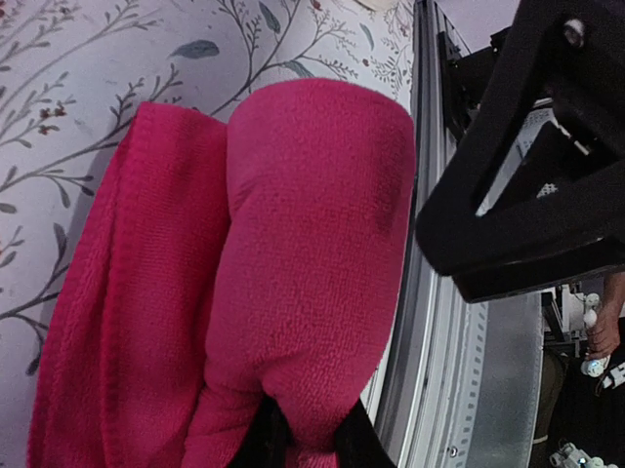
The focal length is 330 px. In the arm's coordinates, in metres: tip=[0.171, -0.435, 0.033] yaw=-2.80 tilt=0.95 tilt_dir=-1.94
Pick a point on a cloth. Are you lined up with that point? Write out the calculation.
Cloth: at (235, 273)
Where the gripper would land if lowered vertically: (249, 377)
Offset right in the picture ≈ -0.030 m
Offset up in the picture ≈ 0.036 m
Picture right, in the arm's axes = (cos(yaw), sin(yaw)) = (cos(-2.80), sin(-2.80)) = (-0.942, -0.335)
Picture up, in the arm's axes = (-sin(yaw), cos(yaw)) = (0.335, -0.942)
Move = offset right · picture right + offset up · picture up = -0.030 · (-0.942, -0.335) + 0.036 · (0.335, -0.942) = (0.040, -0.024) m
New position = tip + move = (0.171, -0.435) + (0.040, -0.024) = (0.211, -0.459) m
Length of the move = √(0.040² + (-0.024)²) = 0.047 m
Lined up (within 0.02 m)? 0.047 ≥ 0.02, so no
